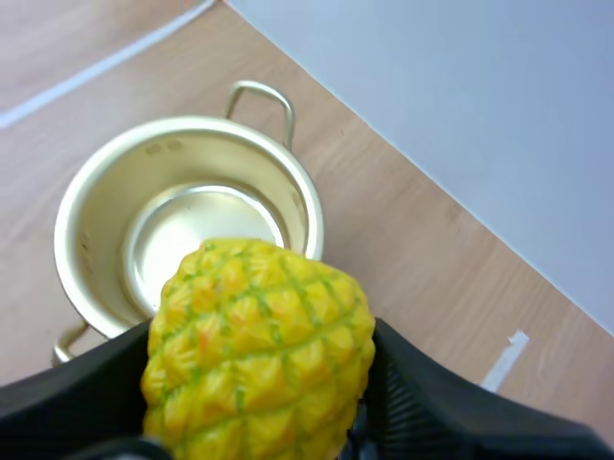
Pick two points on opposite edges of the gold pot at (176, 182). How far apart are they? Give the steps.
Real size ≈ 16.2 cm
Edge pixels: (56, 260), (298, 162)
Apparent size = √((298 - 56)² + (260 - 162)²) = 261 px
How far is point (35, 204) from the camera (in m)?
0.30
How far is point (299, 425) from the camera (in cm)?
8.3
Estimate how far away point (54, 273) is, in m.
0.28
